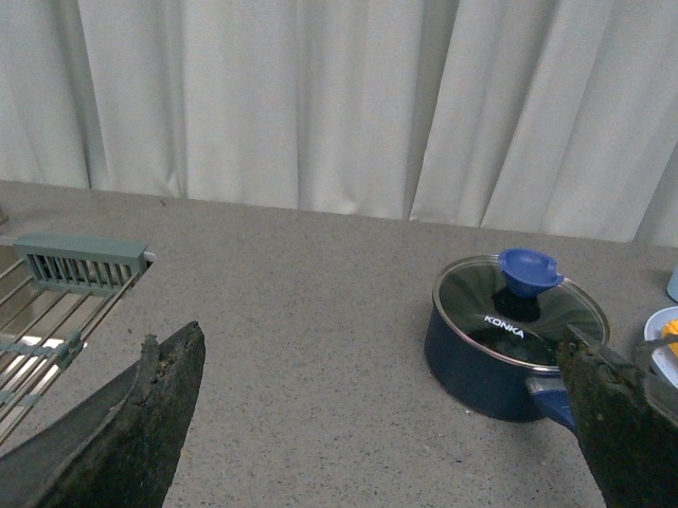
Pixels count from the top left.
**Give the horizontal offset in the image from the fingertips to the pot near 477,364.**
right: 0.115 m

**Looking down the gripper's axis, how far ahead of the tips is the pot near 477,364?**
0.203 m

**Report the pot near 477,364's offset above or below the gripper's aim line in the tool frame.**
down: 0.204 m

